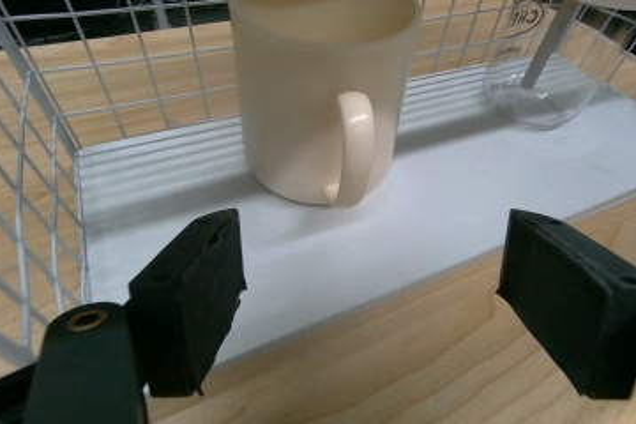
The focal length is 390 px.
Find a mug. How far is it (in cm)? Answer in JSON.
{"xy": [322, 48], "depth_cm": 13.7}
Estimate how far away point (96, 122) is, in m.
0.26
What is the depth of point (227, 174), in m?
0.22
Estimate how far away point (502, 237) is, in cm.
20.5
